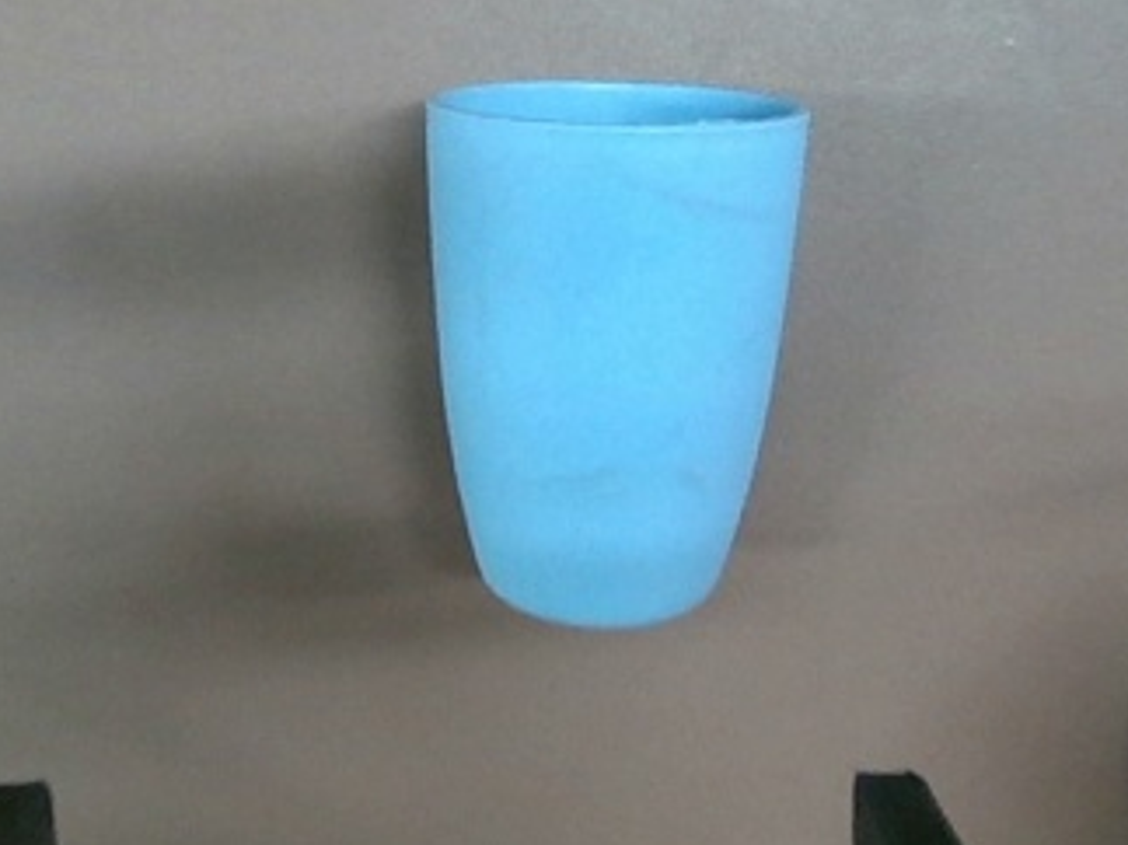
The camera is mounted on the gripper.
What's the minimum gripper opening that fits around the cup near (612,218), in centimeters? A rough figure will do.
7

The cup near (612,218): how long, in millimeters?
117

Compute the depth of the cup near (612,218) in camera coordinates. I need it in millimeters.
248

